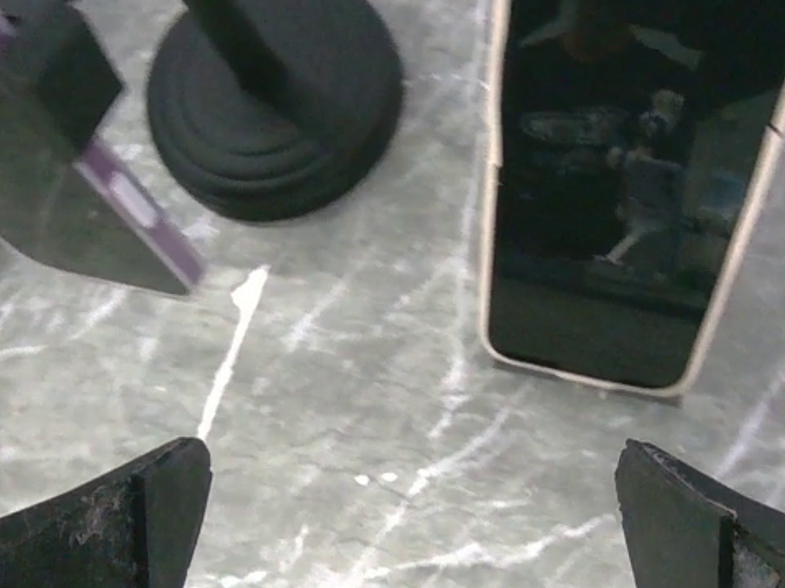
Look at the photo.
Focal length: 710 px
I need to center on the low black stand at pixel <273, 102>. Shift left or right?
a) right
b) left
b) left
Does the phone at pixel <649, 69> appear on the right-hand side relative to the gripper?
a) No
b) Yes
b) Yes
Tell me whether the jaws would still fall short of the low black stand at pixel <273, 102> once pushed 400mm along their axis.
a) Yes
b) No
b) No
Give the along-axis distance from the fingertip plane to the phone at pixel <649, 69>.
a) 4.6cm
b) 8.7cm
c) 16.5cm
b) 8.7cm
